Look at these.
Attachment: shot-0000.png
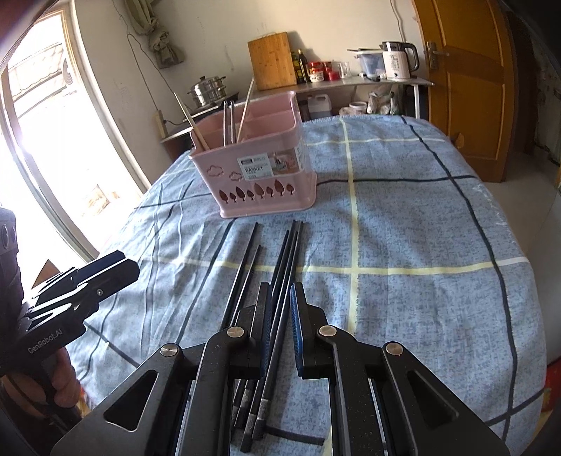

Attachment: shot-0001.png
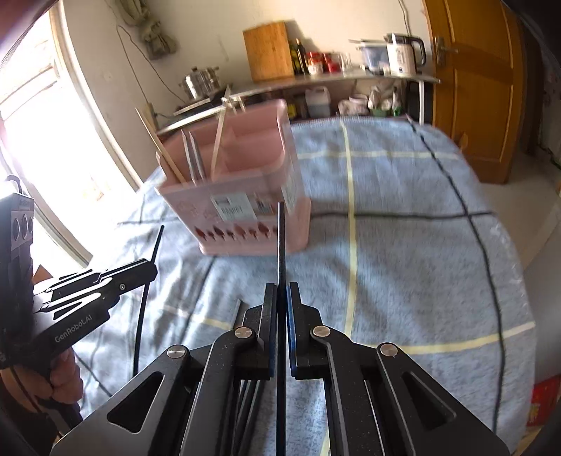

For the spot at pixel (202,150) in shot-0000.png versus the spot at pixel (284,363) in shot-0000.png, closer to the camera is the spot at pixel (284,363) in shot-0000.png.
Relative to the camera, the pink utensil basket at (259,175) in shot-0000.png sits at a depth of 0.26 m.
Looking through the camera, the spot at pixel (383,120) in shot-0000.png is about 0.43 m away.
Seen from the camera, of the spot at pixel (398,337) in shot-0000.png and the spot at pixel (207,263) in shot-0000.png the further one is the spot at pixel (207,263) in shot-0000.png.
